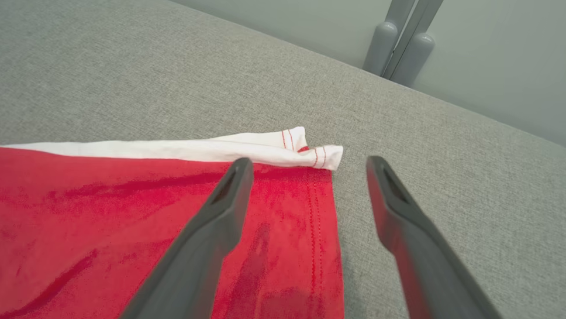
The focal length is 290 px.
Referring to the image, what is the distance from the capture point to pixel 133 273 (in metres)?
0.167

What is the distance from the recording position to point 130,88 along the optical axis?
0.244 metres

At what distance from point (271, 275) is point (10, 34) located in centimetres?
33.0

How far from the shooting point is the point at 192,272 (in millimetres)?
69

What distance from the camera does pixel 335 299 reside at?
0.172m

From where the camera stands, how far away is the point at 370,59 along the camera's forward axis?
555 mm

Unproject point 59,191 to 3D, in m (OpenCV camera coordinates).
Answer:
(-0.136, 0.019, 0.181)

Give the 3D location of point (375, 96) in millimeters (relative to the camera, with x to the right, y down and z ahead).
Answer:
(86, -59, 263)

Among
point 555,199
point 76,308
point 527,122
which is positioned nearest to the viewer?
point 76,308

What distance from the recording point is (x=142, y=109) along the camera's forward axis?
23.5 cm

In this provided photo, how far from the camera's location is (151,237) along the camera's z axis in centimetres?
17.7

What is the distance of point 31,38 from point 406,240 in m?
0.359

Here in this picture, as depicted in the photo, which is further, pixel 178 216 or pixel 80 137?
pixel 80 137

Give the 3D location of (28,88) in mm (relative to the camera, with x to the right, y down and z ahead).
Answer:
(-212, -59, 240)

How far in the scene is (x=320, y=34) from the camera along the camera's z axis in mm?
558

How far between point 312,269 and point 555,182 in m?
0.223

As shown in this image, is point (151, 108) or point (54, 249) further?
point (151, 108)

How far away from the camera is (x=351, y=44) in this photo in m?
0.548

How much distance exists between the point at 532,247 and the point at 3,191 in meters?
0.352

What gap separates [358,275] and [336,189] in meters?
0.058

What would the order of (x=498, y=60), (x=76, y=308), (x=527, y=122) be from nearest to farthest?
(x=76, y=308) < (x=498, y=60) < (x=527, y=122)

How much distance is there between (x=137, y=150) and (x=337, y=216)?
0.143m

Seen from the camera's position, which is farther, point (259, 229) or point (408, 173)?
point (408, 173)
